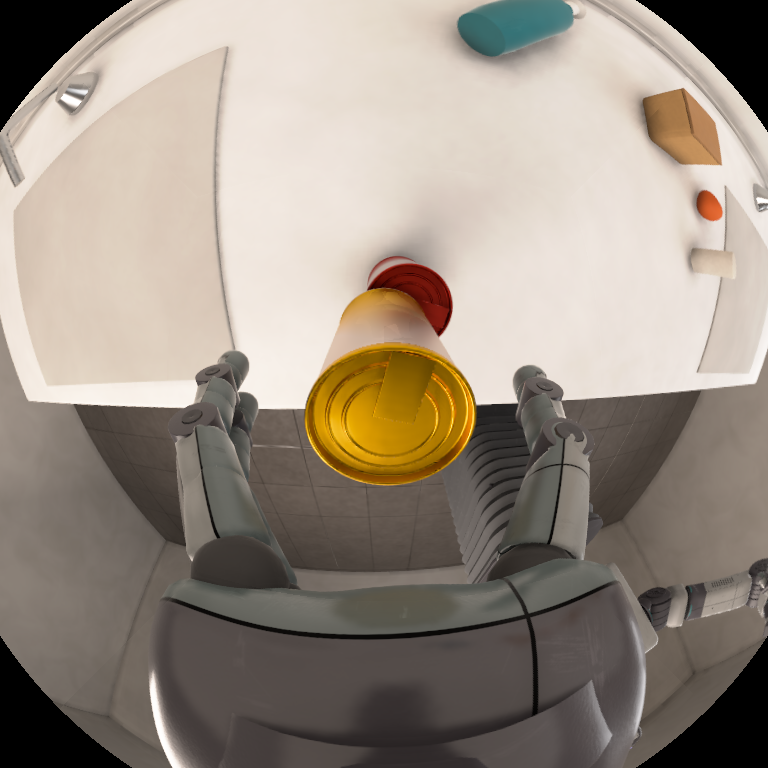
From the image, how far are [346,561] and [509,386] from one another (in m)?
2.609

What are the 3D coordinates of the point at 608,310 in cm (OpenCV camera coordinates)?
(29.0, -9.5, 26.6)

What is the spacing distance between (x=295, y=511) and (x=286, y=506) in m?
0.080

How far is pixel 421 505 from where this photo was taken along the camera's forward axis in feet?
5.898

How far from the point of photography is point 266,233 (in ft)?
0.738

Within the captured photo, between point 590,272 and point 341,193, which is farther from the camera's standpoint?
point 590,272

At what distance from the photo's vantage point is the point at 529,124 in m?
0.166

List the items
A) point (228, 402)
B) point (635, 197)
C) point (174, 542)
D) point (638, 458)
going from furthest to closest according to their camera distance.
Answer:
point (174, 542)
point (638, 458)
point (635, 197)
point (228, 402)

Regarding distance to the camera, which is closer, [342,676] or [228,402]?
[342,676]

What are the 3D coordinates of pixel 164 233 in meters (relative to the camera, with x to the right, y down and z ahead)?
(-0.241, -0.166, 0.204)

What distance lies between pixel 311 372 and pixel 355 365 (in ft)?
0.753

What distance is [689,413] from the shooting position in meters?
1.591

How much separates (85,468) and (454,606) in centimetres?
317.2

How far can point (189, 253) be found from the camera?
0.220 metres

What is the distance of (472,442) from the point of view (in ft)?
2.578

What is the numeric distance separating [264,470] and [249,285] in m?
1.626

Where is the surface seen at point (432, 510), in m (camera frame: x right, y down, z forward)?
(0.350, 0.913, 1.836)

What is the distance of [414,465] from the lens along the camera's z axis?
0.339 feet

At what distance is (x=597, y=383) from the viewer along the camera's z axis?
32.0 cm

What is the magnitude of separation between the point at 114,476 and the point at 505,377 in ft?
11.085

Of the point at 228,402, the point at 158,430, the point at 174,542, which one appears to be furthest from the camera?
the point at 174,542

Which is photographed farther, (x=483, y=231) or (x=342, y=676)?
(x=483, y=231)

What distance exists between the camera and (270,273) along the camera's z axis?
0.804ft
